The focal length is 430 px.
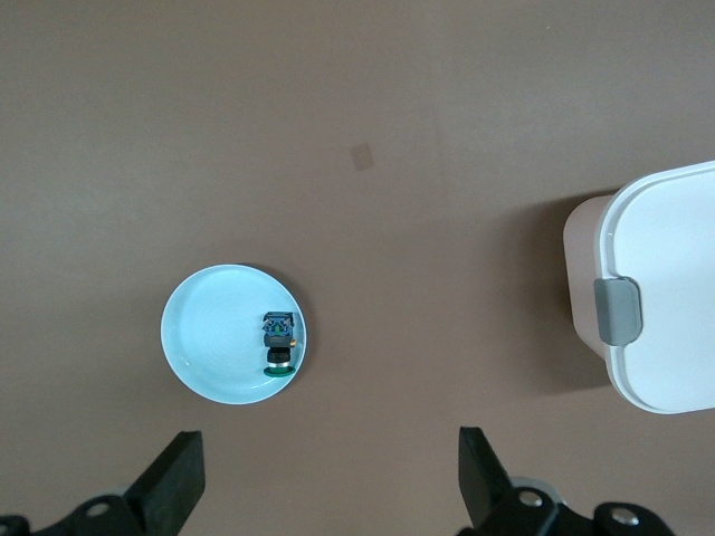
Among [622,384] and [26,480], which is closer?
[622,384]

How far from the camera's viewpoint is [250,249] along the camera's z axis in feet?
1.802

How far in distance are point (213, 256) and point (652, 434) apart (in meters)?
0.631

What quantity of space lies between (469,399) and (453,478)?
0.118 m

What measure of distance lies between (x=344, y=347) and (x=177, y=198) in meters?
0.285

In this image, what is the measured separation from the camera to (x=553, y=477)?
0.591 metres

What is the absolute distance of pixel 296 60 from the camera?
515mm

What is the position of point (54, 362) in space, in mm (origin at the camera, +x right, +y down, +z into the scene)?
(-412, 120, 575)

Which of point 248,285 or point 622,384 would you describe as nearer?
point 622,384

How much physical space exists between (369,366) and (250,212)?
250mm

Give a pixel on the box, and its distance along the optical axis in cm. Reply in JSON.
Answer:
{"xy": [671, 290], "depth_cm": 39.8}

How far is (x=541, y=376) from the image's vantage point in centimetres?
57.0

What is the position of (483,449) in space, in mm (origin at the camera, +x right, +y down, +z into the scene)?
(37, 54, 131)

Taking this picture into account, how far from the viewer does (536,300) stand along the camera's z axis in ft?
1.821

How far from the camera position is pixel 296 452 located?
59.1 centimetres

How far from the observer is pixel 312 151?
53.0 centimetres

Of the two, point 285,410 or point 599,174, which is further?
point 285,410

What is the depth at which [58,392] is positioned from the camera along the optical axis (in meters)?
0.582
